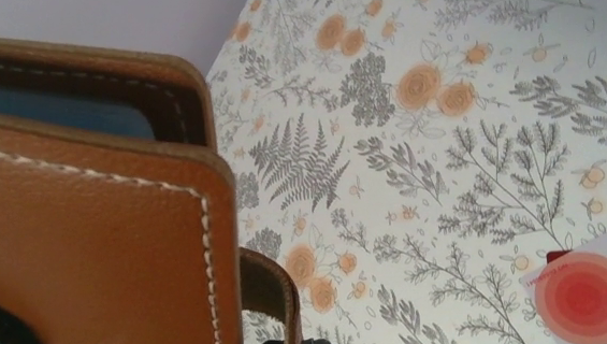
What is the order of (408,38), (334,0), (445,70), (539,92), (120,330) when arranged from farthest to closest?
(334,0), (408,38), (445,70), (539,92), (120,330)

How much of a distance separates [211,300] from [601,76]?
0.324 meters

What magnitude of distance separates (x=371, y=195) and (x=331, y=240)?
0.056 metres

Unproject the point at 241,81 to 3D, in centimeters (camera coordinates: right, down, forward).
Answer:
(-8.2, -11.7, 60.6)

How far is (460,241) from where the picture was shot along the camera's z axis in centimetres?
33.5

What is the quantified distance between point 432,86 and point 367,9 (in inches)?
5.18

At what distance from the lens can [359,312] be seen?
0.376m

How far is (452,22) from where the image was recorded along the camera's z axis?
397 mm

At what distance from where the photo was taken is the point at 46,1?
0.566m

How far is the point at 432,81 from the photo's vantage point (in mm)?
394

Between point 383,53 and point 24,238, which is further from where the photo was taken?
point 383,53

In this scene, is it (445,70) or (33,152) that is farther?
(445,70)

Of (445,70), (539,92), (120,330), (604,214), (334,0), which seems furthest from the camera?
(334,0)

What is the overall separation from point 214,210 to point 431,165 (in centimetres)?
33.8

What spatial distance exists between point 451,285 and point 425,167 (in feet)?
0.317

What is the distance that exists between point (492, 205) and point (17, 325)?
30.5 cm

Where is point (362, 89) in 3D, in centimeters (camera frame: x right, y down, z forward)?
(5.6, -7.8, 44.8)

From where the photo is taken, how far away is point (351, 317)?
1.246 ft

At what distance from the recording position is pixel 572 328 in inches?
10.60

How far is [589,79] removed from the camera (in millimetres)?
307

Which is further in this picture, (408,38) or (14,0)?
(14,0)

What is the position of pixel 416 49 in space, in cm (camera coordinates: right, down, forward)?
(9.9, -10.7, 41.7)

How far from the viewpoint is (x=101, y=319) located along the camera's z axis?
0.075 m
